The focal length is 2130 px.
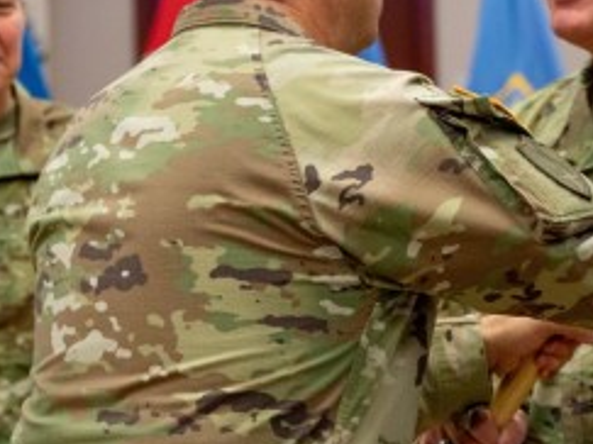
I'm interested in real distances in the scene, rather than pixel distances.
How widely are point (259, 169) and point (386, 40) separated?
6.14m

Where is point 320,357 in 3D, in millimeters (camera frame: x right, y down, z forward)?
(23, 125, 1965)

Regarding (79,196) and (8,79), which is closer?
(79,196)

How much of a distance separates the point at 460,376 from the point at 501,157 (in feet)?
1.97

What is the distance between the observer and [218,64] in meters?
2.01

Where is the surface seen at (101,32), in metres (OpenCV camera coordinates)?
(-0.73, -0.71, 8.00)

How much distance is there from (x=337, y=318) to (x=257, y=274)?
3.4 inches

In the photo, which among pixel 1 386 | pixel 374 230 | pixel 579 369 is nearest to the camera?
pixel 374 230

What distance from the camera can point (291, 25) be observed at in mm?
2074

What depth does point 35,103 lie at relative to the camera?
3.91 meters

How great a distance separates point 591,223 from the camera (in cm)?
196

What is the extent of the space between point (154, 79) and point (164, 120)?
0.06 m

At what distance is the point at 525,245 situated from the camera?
1.94 m

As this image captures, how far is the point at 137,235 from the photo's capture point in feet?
6.48

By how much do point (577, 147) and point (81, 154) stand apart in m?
0.93

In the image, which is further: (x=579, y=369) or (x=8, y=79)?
(x=8, y=79)

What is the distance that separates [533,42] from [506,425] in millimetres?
4112

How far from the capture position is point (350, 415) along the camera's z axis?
1.99 meters

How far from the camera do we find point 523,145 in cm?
200

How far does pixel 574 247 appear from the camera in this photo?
195 centimetres

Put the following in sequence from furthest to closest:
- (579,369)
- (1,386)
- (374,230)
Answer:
1. (1,386)
2. (579,369)
3. (374,230)

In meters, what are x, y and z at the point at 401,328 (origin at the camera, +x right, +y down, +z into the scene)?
(0.10, 0.10, 2.05)

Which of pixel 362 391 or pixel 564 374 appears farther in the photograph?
pixel 564 374
